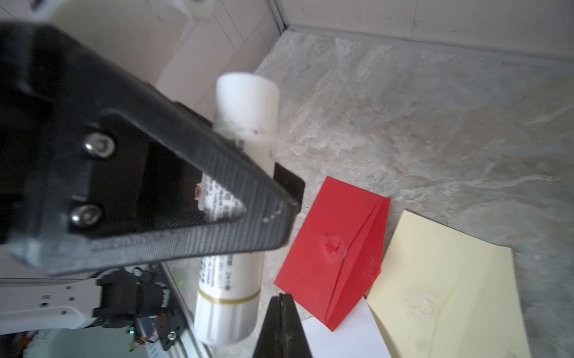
[request] Reading the photo as a north-up map, which of the red envelope or the white glue tube would you reach first when walking in from its southern edge?
[reply] The red envelope
[request] If the white glue tube is ranked as more distant from the camera than the red envelope, is that ranking correct or wrong?
[reply] Wrong
[request] If paint floods the photo upward from the bottom, does the red envelope stay clear of it longer than the white glue tube?
[reply] No
[request] To touch the white glue tube, would the camera have to travel farther than the red envelope is from it?
[reply] No
